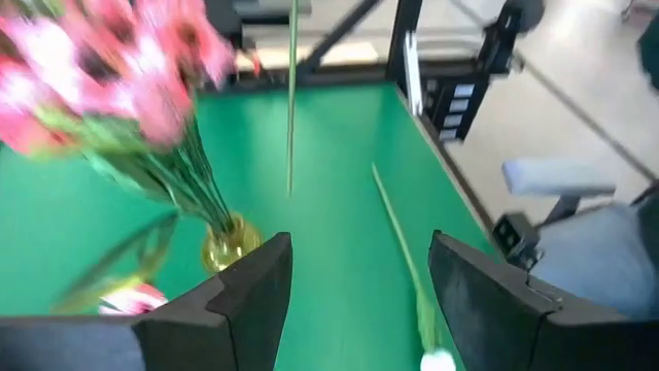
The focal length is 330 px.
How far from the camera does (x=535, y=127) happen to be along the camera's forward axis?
2.089 m

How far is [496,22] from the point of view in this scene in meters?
0.697

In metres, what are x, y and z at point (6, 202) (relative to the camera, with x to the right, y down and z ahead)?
(-0.449, 0.019, 0.456)

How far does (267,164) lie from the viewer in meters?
0.536

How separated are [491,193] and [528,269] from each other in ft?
4.568

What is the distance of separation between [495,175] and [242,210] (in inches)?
65.35

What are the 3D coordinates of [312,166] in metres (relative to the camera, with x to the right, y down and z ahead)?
(-0.032, -0.036, 0.538)

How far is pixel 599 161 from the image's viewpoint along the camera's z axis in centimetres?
191.0

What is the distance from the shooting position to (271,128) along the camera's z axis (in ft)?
1.957

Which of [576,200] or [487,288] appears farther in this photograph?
[576,200]

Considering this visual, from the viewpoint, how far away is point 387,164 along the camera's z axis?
55.1cm

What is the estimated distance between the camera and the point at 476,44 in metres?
0.826

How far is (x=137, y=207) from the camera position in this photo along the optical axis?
0.464 meters

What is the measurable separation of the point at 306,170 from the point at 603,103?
8.920 ft

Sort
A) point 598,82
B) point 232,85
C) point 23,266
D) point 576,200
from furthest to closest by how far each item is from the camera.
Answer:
point 598,82 > point 576,200 > point 232,85 > point 23,266

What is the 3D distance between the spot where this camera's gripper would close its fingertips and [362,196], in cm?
39.3

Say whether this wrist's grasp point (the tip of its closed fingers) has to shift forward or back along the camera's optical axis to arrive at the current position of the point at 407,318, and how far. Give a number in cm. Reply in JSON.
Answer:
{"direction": "forward", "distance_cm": 27.1}

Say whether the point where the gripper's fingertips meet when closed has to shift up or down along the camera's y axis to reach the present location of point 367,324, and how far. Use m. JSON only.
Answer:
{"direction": "down", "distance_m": 0.133}

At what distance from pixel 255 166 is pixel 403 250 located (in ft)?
0.857

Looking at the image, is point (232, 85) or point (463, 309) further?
point (232, 85)

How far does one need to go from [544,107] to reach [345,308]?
244.2 cm

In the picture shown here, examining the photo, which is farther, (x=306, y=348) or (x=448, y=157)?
(x=448, y=157)

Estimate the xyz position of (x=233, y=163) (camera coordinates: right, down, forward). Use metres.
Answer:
(-0.158, -0.041, 0.533)

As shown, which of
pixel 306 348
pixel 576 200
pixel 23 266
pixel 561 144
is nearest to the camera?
pixel 306 348

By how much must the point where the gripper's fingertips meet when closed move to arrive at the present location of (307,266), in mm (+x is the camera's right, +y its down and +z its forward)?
(-42, 78, 310)

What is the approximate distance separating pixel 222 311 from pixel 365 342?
0.339 meters

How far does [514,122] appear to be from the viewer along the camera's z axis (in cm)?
211.7
